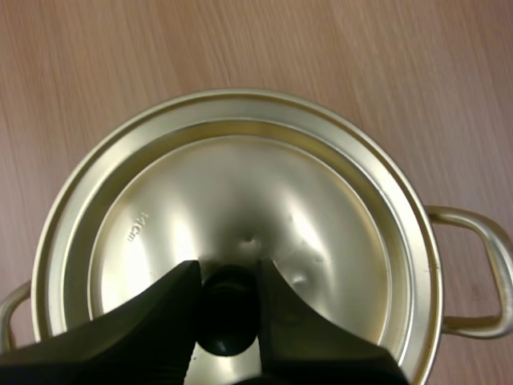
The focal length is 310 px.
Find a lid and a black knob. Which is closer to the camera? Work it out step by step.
Lid: at (240, 208), depth ≈ 14.4 cm
Black knob: at (228, 316), depth ≈ 11.2 cm
Comparison: 11.2 < 14.4
Closer to the camera: black knob
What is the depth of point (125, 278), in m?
0.14
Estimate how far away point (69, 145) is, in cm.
23.0
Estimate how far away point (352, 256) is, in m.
0.14
